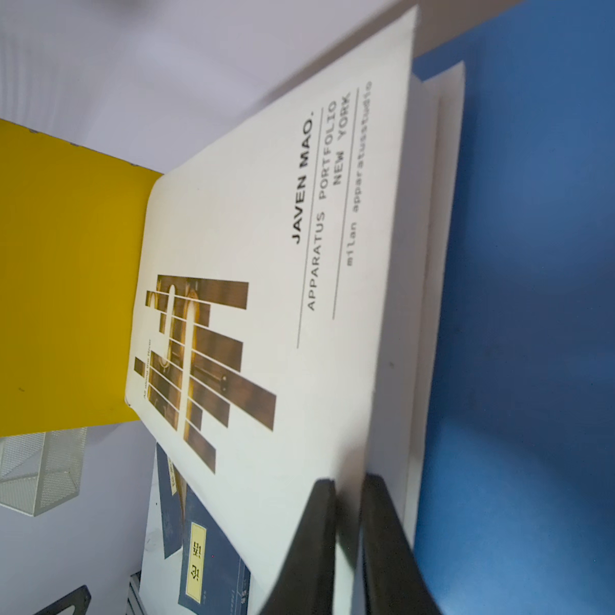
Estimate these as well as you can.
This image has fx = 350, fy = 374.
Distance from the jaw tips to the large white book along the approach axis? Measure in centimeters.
4.6
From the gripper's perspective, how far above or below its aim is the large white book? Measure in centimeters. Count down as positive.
-2.8
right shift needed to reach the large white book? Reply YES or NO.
NO
